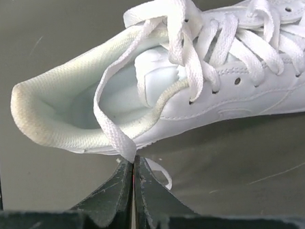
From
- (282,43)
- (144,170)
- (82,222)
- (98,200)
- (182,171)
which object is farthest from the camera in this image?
(182,171)

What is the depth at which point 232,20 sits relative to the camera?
0.153 metres

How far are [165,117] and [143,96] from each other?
20 mm

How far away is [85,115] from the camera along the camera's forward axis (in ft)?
0.720

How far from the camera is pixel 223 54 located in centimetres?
15.0

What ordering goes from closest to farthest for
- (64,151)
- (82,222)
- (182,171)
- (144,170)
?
(82,222) → (144,170) → (182,171) → (64,151)

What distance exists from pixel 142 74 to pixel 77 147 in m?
0.065

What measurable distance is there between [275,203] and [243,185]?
0.091 ft

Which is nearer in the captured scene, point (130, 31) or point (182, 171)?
point (130, 31)

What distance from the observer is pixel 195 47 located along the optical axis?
14.6cm

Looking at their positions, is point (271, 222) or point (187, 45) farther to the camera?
point (187, 45)

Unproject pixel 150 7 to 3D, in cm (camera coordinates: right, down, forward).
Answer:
(-0.1, -5.3, 13.5)

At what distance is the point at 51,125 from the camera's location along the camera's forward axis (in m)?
0.168

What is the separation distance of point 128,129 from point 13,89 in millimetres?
77

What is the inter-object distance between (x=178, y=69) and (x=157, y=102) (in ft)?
0.066

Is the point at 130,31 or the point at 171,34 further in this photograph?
the point at 130,31

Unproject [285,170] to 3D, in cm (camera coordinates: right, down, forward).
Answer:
(10.9, 4.6, 22.2)

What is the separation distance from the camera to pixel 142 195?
0.090m

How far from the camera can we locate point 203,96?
14.4cm

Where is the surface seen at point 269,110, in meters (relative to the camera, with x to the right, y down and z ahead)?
(0.078, -0.003, 0.183)

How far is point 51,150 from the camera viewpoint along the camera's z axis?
28.3 centimetres

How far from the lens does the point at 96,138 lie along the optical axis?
17.3 centimetres

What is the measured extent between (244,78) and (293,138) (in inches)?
4.28
